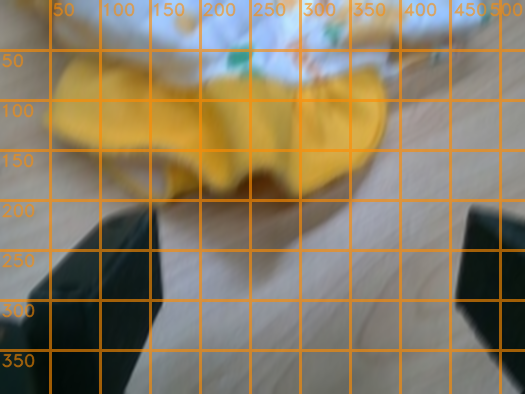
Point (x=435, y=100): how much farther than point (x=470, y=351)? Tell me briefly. Around 4.9 centimeters, I think.
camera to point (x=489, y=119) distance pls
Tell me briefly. Estimated at 17.0 centimeters.
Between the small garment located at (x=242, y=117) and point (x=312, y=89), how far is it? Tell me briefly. Just about 3.6 centimeters.
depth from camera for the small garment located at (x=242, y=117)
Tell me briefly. Depth: 12.3 centimeters.
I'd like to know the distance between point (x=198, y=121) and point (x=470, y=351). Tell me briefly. Close to 10.1 centimeters.
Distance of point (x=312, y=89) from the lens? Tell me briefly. Its depth is about 14.8 centimeters.
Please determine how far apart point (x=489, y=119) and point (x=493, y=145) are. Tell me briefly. Somewhere around 1.2 centimeters.
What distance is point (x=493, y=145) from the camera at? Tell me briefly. Roughly 16.4 centimeters.
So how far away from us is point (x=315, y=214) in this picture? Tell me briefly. It's roughly 14.4 centimeters from the lens.
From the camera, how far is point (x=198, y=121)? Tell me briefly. That's 14.3 centimeters.
